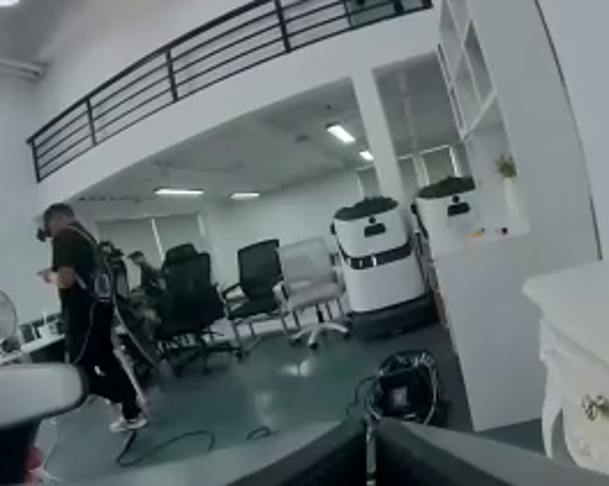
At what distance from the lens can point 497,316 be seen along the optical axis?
1085 mm

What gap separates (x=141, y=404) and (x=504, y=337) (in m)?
2.36

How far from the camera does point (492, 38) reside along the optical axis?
98.8 cm

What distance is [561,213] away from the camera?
0.97m

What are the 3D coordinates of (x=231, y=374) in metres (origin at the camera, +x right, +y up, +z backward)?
(-0.609, -1.052, -2.758)

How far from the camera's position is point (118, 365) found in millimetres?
2236

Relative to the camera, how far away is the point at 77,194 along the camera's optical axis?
4721 millimetres

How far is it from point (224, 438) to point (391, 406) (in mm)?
951

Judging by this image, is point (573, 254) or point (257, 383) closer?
point (573, 254)

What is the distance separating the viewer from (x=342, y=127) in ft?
14.96

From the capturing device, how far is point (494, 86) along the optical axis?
1.01 m

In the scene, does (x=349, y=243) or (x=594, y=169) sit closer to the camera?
(x=594, y=169)

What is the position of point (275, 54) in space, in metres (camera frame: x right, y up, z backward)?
(-0.358, 2.011, -3.549)

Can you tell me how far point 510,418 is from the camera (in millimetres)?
1111

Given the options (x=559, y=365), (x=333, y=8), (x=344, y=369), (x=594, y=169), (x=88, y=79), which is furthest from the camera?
(x=88, y=79)

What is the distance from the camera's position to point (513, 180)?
146.5 centimetres

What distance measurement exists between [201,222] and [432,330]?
416.3cm

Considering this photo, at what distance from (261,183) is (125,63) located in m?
2.44

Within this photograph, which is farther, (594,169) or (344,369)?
(344,369)

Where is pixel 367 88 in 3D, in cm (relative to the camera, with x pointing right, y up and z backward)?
(57.6, 150.9, -321.1)

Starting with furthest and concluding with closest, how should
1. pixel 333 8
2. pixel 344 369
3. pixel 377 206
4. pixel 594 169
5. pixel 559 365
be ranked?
pixel 333 8, pixel 377 206, pixel 344 369, pixel 594 169, pixel 559 365

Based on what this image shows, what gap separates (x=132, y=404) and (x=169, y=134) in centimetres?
298.8

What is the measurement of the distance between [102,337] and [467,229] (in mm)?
2546
